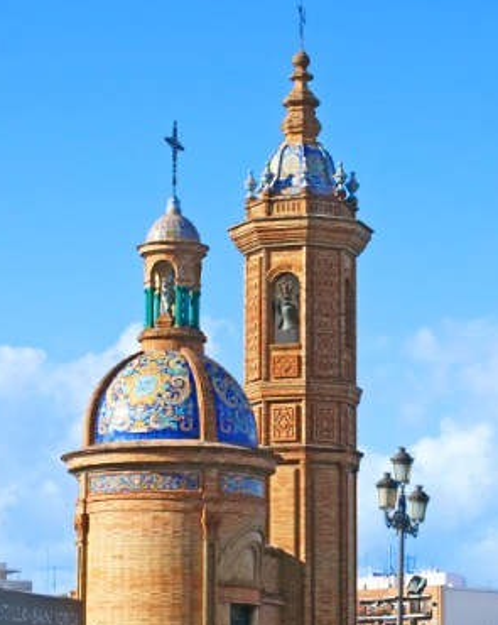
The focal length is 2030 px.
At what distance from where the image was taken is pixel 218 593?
4140cm

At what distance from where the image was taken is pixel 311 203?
51.8m

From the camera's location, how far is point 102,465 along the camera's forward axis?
41343mm

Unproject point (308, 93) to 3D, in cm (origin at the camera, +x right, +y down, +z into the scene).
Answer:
(158, -584, 5426)

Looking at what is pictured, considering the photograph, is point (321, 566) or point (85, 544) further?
point (321, 566)

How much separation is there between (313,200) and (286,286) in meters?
2.31

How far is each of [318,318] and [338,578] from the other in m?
6.56

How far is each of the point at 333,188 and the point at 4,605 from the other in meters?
18.4

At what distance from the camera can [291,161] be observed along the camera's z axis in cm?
5289

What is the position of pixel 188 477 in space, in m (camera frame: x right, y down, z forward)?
(-1.23, 3.32, 41.05)

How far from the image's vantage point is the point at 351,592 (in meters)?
50.9

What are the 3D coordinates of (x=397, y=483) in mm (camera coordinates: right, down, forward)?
(2885, 3328, 39394)

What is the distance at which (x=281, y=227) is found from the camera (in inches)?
2033

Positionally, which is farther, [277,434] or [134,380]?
[277,434]

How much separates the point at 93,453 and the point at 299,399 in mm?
10418

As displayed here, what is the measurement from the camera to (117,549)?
1618 inches

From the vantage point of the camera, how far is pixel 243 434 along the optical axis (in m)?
42.8

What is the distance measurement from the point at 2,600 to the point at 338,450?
14.8 meters

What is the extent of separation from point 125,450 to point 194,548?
242 centimetres

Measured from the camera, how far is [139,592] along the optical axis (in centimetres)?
4087

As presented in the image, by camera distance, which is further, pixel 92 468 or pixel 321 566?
pixel 321 566
